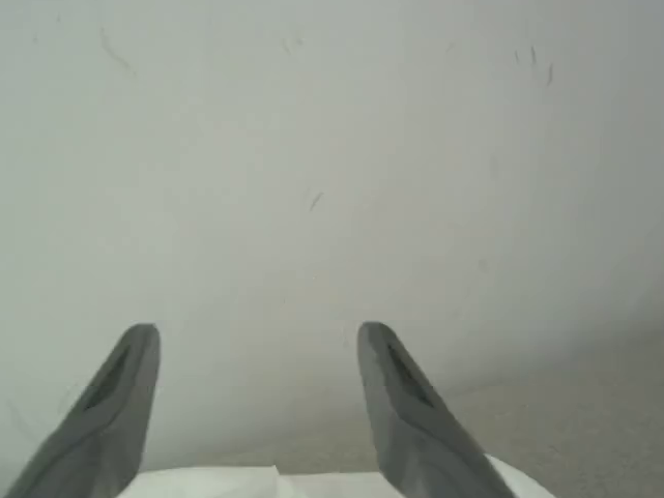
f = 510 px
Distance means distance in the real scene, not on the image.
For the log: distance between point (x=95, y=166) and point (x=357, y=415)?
29.8 centimetres.
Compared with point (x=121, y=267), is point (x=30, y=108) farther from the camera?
No.
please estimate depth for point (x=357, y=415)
44.6 centimetres.
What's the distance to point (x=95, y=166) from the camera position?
28.9 centimetres.
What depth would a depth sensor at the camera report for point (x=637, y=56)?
38.0 centimetres.
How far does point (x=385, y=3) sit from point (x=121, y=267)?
22.9 centimetres.
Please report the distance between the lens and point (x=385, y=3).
30.6 centimetres.
